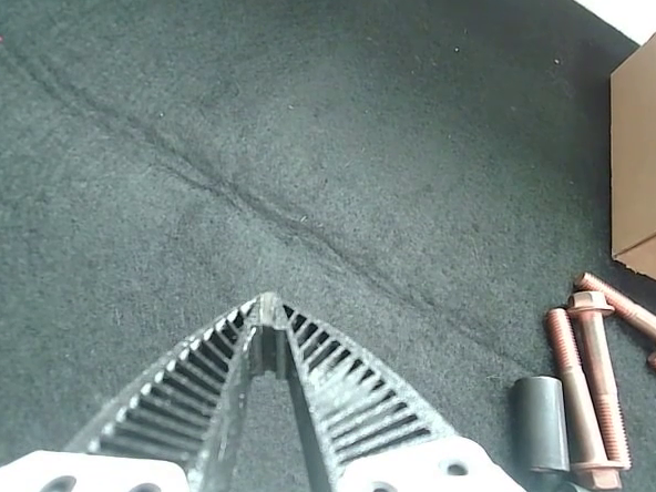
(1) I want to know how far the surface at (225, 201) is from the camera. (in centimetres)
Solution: From the look of it, the surface at (225, 201) is 19.5 cm from the camera.
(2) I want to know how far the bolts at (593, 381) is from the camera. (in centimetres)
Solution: From the look of it, the bolts at (593, 381) are 21.1 cm from the camera.
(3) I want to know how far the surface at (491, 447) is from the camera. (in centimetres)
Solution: From the look of it, the surface at (491, 447) is 19.1 cm from the camera.
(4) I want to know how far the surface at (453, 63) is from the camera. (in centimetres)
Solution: From the look of it, the surface at (453, 63) is 28.1 cm from the camera.
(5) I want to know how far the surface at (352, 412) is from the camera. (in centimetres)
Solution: From the look of it, the surface at (352, 412) is 9.1 cm from the camera.
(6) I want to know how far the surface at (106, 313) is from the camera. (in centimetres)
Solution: From the look of it, the surface at (106, 313) is 16.3 cm from the camera.
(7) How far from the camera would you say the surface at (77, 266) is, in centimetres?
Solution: The surface at (77, 266) is at a depth of 16.5 cm.
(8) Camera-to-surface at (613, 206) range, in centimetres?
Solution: From the viewpoint of this photo, the surface at (613, 206) is 27.8 cm away.
